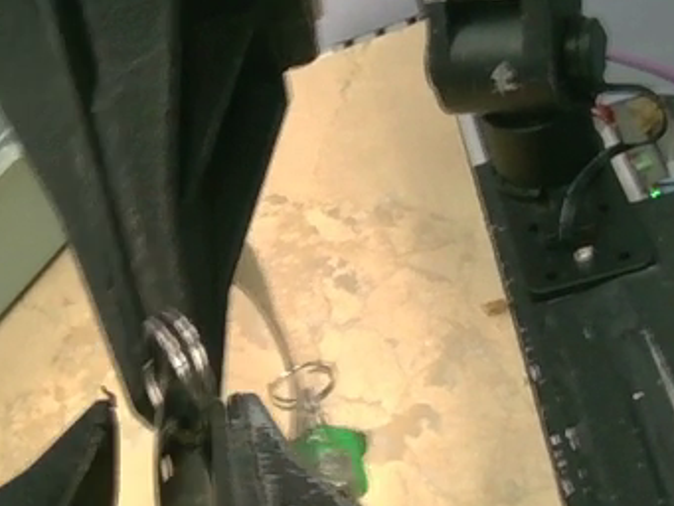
Quick one: point x=244, y=99 or point x=410, y=481, which is farther out from the camera? Answer: Point x=410, y=481
In this picture, how far from the camera is point x=218, y=133? Answer: 16.7cm
camera distance: point x=370, y=32 less than point x=673, y=497? Return a boolean. Answer: False
Work out how far point x=226, y=485 is from the camera's viewpoint. Answer: 12.5cm
Range to point x=392, y=131? Answer: 66.2cm
dist point x=218, y=133 to point x=410, y=481? Answer: 33.1cm
